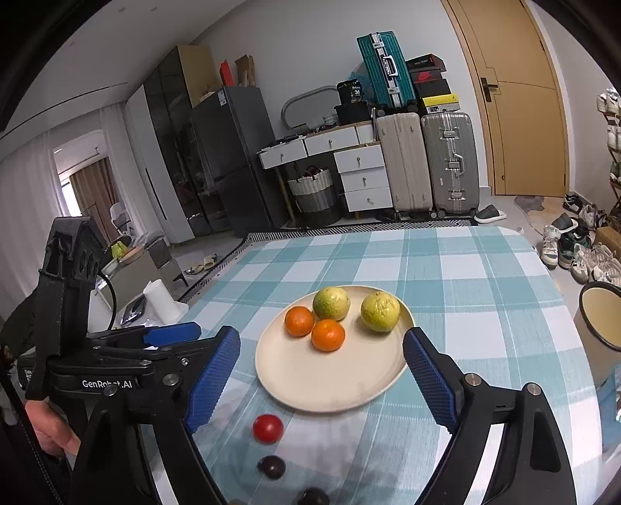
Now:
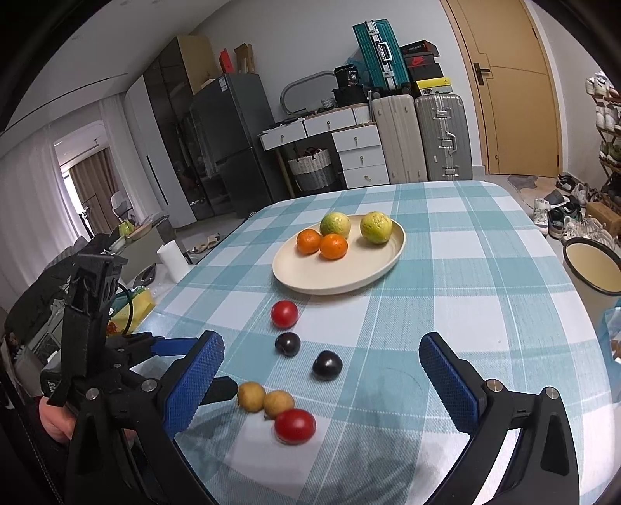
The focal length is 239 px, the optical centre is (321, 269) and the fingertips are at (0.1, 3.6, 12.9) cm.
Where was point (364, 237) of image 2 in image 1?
[365, 323]
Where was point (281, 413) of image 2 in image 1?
out of view
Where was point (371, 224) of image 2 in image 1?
[373, 311]
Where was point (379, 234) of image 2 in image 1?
[382, 324]
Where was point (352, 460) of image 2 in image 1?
out of view
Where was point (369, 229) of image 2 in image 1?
[371, 317]
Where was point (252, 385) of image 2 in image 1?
out of view
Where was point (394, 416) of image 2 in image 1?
out of view
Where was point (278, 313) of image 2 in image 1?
[261, 428]
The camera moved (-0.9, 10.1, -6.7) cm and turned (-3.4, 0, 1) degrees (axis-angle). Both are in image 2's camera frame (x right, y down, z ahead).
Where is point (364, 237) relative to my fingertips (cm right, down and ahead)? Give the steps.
In image 1: (365, 323)
Lens distortion: small
With the camera's turn undone = (365, 323) rotated by (3.4, 0, -1) degrees = (365, 308)
Disparity in y = 308 - 237 = 71 px
Pixels from centre = 308 - 269 = 39 px
Depth = (focal length * move down - pixels from centre * move ahead) / disparity = (239 * 10.1 - 39 * (-6.7)) / 71 = (2413.9 - (-261.3)) / 71 = 2675.2 / 71 = 37.7 cm
Right of the camera = (x - centre x) * depth / focal length = (364 - 321) * 37.7 / 239 = 6.8 cm
Down from the camera = (y - centre y) * depth / focal length = (237 - 269) * 37.7 / 239 = -5.0 cm
From the fingertips = (right, down, depth) - fingertips = (6.8, -5.0, 37.7) - (0.1, 3.6, 12.9) = (6.7, -8.6, 24.8) cm
If I closed now, would that point be between the fingertips? no
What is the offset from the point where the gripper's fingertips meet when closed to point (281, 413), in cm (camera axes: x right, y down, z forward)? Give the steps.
In image 1: out of view, so can't triangulate
Estimated depth: about 16.3 cm
Right of the camera: about -3.2 cm
Down from the camera: about 11.5 cm
From the fingertips = (right, down, depth) - fingertips = (-3.2, 11.5, 16.3) - (0.1, 3.6, 12.9) = (-3.3, 7.9, 3.4) cm
If I closed now, would that point be between the fingertips? no
